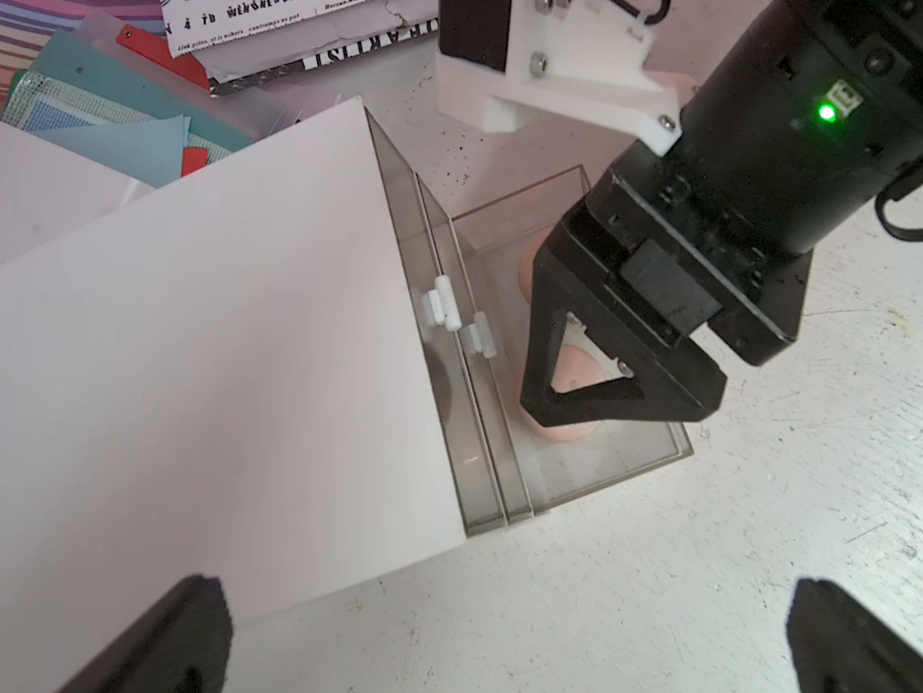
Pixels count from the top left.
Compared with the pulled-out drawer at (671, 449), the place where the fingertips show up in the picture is lower.
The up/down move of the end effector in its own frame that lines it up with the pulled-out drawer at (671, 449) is 11 cm down.
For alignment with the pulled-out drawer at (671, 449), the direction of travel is right.
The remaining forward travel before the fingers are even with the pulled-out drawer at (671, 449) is 16 cm.
